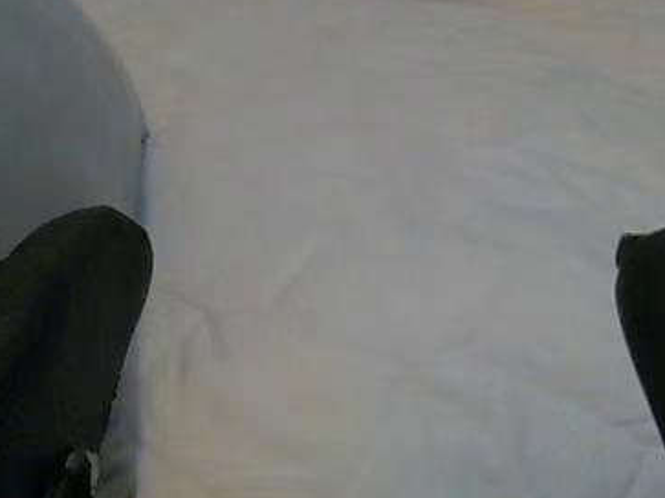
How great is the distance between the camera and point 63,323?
0.075 metres

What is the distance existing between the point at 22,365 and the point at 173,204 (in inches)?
18.22

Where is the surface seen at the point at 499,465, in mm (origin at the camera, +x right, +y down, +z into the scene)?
(77, 100, 353)

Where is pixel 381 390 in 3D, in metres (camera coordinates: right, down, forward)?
(0.025, 0.070, 0.378)

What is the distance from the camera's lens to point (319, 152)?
0.566 metres

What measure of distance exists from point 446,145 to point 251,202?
0.512ft

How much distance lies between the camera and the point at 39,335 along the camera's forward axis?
0.229 feet

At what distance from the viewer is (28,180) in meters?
0.311

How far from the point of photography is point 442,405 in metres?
0.371

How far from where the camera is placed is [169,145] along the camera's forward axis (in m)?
0.595

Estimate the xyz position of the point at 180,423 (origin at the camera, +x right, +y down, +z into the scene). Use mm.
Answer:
(-74, 84, 368)

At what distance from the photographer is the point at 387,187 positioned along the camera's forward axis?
1.707 feet

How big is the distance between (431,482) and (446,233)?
17.4 centimetres

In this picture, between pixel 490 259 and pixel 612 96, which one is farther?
pixel 612 96

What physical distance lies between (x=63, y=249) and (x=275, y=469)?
0.923 ft

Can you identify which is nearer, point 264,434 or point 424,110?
point 264,434

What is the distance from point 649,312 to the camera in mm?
94

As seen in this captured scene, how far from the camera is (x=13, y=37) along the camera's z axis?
366 mm

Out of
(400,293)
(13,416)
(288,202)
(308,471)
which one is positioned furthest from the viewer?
(288,202)

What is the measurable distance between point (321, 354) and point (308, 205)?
13.8cm

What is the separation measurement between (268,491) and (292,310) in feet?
0.366

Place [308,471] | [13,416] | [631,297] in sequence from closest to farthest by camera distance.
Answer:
1. [13,416]
2. [631,297]
3. [308,471]

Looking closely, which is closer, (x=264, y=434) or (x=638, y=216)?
(x=264, y=434)
